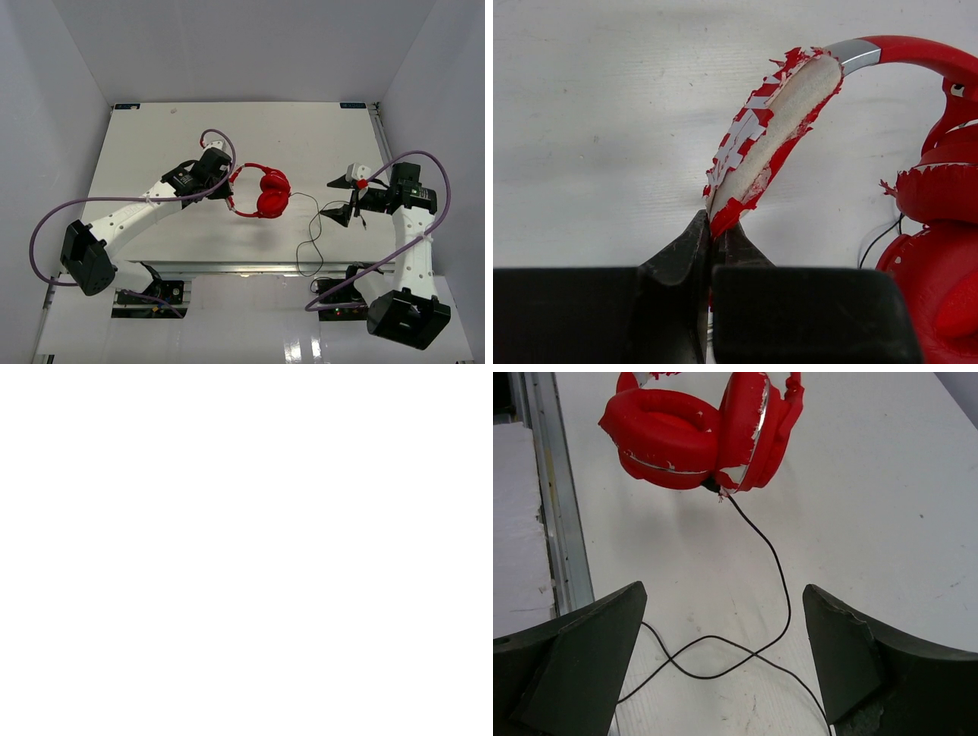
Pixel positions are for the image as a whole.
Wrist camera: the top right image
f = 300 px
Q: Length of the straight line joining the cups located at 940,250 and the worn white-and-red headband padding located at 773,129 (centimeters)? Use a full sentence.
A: Between the cups located at 940,250 and the worn white-and-red headband padding located at 773,129, the distance is 11.5 cm.
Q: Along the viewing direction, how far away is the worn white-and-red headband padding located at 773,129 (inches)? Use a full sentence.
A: The worn white-and-red headband padding located at 773,129 is at a depth of 3.9 in.
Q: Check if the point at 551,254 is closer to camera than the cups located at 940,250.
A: no
